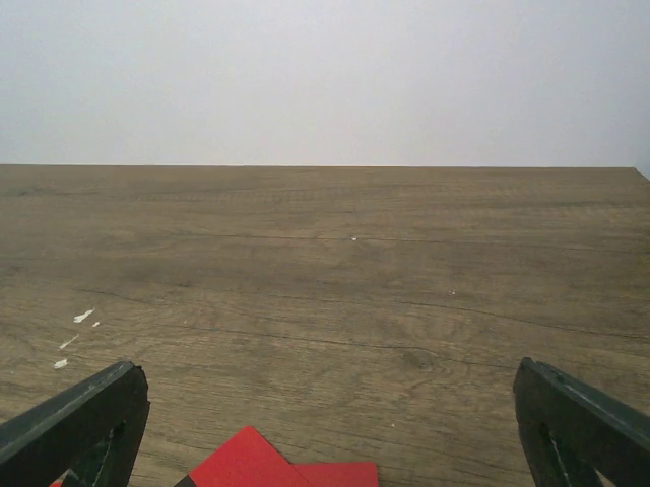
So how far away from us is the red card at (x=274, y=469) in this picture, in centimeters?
19cm.

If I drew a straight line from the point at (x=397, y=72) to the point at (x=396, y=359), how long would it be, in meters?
0.32m.

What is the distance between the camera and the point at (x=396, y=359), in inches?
10in.

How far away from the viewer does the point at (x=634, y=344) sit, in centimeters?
24cm.

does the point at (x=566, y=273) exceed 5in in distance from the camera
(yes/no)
Yes.

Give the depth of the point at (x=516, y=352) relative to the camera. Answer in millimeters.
244mm.

